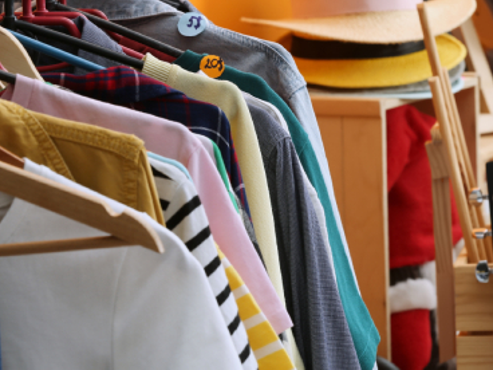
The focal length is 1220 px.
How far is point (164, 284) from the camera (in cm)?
104.0
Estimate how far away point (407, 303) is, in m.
1.87
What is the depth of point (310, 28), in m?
1.77
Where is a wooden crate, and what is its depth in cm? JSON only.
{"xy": [369, 178], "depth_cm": 173.9}
